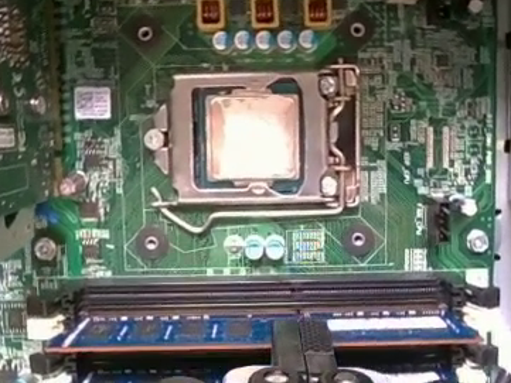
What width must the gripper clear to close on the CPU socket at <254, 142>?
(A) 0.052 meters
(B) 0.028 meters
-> A
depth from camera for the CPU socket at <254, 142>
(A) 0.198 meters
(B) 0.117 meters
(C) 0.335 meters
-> A
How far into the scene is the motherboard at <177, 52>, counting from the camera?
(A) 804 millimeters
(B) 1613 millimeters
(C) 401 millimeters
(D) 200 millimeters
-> D
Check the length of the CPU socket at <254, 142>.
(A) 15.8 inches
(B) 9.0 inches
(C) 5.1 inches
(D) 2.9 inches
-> D
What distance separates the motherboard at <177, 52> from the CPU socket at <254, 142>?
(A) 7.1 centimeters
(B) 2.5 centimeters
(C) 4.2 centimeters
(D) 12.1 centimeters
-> C
